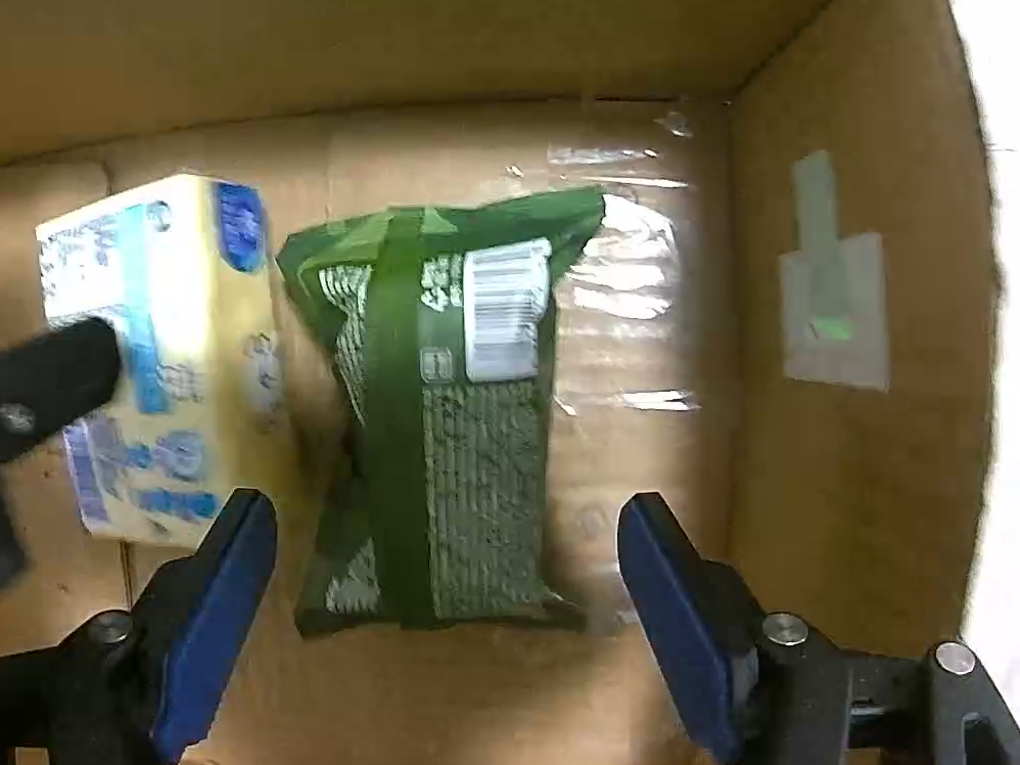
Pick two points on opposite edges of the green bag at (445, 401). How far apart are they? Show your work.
Real size ≈ 8.6 cm
Edges: (440, 208), (452, 626)
Apparent size = √((452 − 440)² + (626 − 208)²) = 418 px
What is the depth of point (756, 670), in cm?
6.6
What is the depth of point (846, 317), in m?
0.10
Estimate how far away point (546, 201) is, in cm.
12.5
